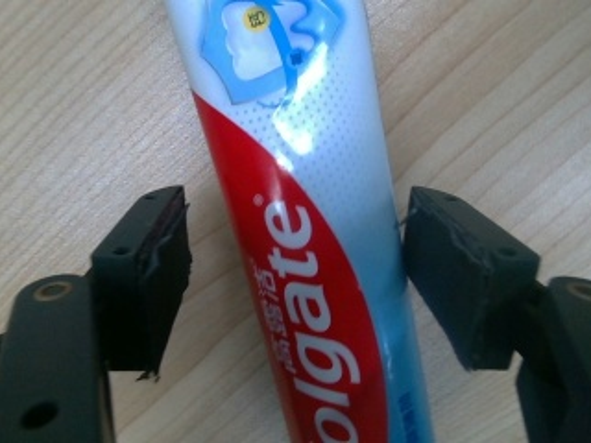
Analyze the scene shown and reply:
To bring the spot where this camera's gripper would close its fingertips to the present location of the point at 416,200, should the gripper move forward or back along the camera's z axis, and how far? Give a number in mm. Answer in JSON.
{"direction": "back", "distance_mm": 20}

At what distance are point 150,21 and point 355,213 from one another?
3.09 inches

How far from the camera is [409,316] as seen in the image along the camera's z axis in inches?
3.59

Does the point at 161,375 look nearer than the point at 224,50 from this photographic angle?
No

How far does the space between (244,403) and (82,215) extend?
79 mm

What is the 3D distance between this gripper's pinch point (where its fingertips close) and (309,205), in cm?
3.5

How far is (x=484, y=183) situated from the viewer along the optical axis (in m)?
0.120

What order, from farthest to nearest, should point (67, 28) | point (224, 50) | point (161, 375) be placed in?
point (161, 375), point (67, 28), point (224, 50)

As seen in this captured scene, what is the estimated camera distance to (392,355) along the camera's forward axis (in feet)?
0.283

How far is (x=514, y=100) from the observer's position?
115mm

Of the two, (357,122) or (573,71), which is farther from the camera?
(573,71)

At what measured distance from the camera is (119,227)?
0.077m

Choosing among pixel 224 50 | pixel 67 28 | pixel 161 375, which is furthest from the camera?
pixel 161 375

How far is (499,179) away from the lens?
0.120 metres

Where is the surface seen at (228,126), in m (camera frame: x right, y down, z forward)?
(-0.015, -0.020, 0.085)

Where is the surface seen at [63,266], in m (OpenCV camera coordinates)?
(-0.071, 0.014, 0.118)

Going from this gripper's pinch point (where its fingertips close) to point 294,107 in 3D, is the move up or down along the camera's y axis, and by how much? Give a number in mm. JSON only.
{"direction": "up", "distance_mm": 25}

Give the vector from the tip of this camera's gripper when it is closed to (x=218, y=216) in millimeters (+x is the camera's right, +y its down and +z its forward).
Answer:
(-26, -3, 6)

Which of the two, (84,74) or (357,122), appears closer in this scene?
(357,122)

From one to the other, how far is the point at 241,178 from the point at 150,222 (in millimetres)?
20

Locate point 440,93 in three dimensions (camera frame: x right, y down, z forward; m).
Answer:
(0.040, -0.036, 0.114)

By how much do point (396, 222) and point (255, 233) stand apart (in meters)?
0.031

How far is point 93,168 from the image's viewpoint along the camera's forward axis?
113mm

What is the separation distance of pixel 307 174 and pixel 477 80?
0.208ft

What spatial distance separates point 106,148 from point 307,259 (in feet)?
0.235

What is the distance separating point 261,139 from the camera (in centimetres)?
8.4

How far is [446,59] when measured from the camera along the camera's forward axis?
0.113 meters
